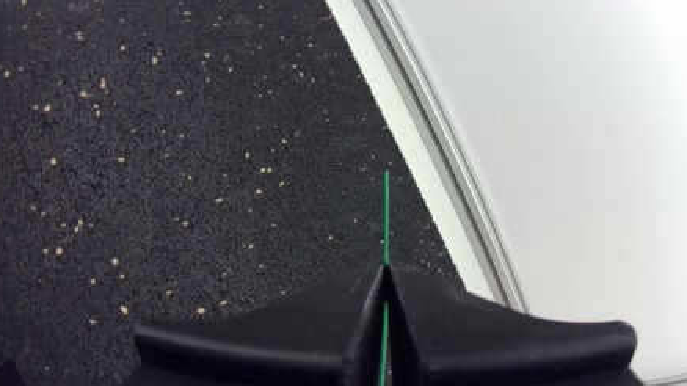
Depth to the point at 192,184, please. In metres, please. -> 0.259
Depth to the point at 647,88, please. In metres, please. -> 0.320
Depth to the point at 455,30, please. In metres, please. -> 0.457
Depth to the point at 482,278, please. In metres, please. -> 0.539
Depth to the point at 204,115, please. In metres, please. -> 0.278
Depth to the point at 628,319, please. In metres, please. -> 0.449
